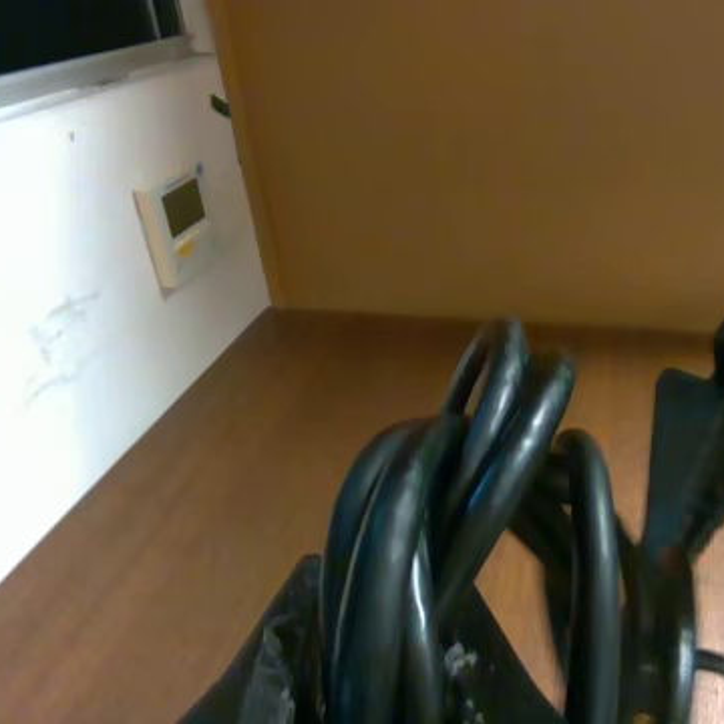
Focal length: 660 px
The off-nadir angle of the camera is 59°.
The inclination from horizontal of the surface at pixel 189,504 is 0°.
